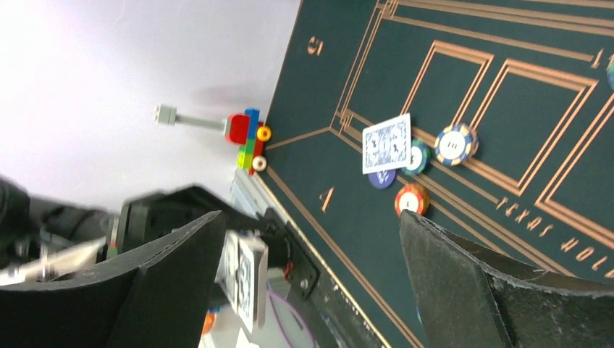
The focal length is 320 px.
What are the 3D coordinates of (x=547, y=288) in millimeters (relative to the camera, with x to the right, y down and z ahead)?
(46, 21, 60)

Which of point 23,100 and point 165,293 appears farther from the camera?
point 23,100

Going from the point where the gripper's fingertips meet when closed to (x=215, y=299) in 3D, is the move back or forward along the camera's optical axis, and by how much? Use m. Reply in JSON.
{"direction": "forward", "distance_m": 0.124}

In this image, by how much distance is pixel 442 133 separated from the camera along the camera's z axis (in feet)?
1.107

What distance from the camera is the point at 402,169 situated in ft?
1.270

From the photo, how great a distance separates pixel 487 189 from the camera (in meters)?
0.315

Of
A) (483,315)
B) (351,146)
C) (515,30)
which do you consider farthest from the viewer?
(351,146)

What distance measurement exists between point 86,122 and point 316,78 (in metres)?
0.434

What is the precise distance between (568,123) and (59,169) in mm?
778

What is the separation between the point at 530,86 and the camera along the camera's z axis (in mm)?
288

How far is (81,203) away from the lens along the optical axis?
647 mm

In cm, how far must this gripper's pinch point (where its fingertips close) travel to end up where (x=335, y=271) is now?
36.4

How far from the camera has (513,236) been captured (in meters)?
0.293

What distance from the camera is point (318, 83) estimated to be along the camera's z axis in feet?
1.792

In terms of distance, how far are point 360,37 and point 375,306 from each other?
0.386 meters

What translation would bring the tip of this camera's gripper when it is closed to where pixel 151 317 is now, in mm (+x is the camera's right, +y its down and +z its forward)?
(-41, 11, -66)

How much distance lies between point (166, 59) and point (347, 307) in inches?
21.42

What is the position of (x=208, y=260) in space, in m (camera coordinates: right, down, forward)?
(-0.042, 0.033, 0.127)

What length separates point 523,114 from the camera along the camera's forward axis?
291 mm

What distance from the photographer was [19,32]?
47.6 centimetres

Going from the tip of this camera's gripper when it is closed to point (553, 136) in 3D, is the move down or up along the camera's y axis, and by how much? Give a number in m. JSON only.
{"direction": "up", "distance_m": 0.063}

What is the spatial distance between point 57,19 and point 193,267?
592 millimetres

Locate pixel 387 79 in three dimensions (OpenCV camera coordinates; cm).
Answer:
(10.1, -13.3, 42.4)

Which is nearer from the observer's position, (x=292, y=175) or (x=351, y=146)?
(x=351, y=146)

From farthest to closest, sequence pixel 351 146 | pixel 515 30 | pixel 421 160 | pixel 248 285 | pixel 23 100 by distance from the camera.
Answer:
pixel 23 100
pixel 351 146
pixel 421 160
pixel 515 30
pixel 248 285

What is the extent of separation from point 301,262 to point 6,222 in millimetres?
411

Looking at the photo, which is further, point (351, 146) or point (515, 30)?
point (351, 146)
